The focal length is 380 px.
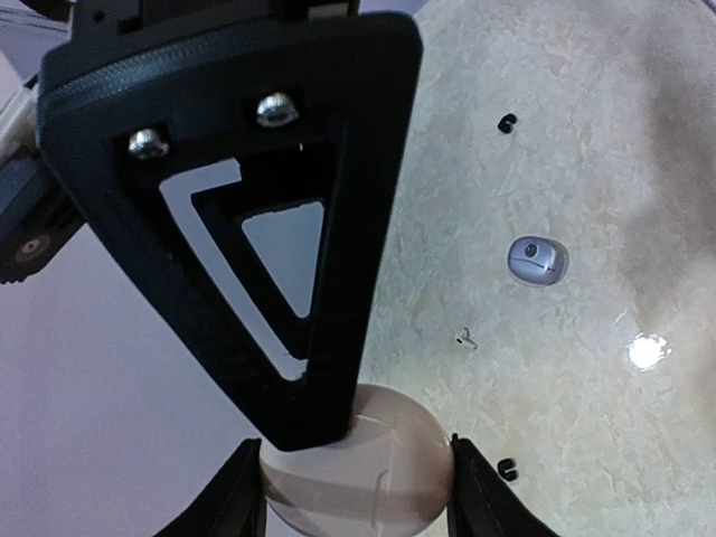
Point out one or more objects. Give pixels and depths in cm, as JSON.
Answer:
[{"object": "pale case", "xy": [369, 476], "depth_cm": 7.6}]

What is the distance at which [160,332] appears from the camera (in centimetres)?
53.5

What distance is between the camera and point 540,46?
0.398 m

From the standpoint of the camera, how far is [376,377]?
568mm

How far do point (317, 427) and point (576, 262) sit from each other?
356mm

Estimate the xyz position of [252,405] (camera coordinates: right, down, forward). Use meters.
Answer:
(-0.020, 0.028, 0.069)

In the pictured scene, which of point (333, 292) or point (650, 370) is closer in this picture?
point (333, 292)

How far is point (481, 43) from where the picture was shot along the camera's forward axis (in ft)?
1.593

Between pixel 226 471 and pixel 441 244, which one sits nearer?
pixel 226 471

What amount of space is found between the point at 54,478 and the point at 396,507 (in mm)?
567

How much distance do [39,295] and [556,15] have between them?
2.708 feet

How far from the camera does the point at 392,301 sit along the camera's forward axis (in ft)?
1.859

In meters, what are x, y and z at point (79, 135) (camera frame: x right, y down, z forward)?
(-0.041, -0.019, 0.044)

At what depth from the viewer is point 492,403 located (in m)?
0.393

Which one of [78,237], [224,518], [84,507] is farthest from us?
[78,237]

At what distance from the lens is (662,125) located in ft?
0.886

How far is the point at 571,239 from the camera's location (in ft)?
1.148

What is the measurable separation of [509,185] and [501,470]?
1.079 feet
